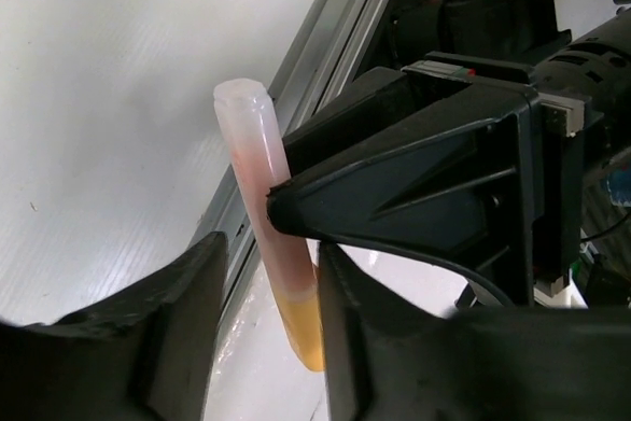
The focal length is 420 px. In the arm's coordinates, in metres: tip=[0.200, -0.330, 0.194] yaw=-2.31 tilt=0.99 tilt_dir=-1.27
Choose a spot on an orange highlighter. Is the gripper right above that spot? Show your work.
Orange highlighter: pixel (244, 109)
Where the gripper would land: (269, 243)
Gap right in the picture ≈ -0.021 m
Gap up in the picture ≈ 0.043 m
Picture right, in the arm's axes = (cos(yaw), sin(yaw)) = (cos(-2.31), sin(-2.31)) = (-0.674, -0.739)
Picture up, in the arm's axes = (-sin(yaw), cos(yaw)) = (0.739, -0.674)
Move = gap right * picture right + gap up * picture up = -0.021 * (-0.674, -0.739) + 0.043 * (0.739, -0.674) = (0.046, -0.013) m
Goal = tip + move = (0.200, -0.330) + (0.046, -0.013) = (0.246, -0.343) m
Length of the move = sqrt(0.046^2 + (-0.013)^2) = 0.048 m
Lined up (within 0.02 m)? 0.048 >= 0.02, so no
